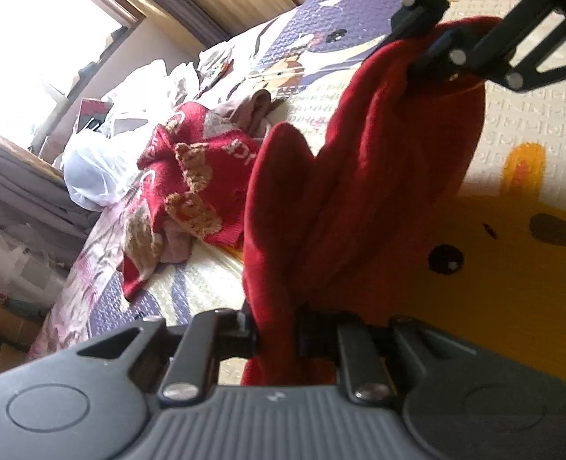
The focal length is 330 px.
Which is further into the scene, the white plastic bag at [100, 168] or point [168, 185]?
The white plastic bag at [100, 168]
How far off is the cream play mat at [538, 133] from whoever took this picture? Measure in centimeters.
Around 24.2cm
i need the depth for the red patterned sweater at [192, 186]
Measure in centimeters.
Around 52.4cm
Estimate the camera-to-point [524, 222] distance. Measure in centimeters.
Around 22.8cm
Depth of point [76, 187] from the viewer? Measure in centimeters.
Around 110.8cm
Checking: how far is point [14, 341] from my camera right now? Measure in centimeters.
Around 121.0cm
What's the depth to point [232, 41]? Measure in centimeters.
Around 127.0cm
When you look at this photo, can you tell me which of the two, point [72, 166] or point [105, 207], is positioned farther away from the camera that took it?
Point [105, 207]
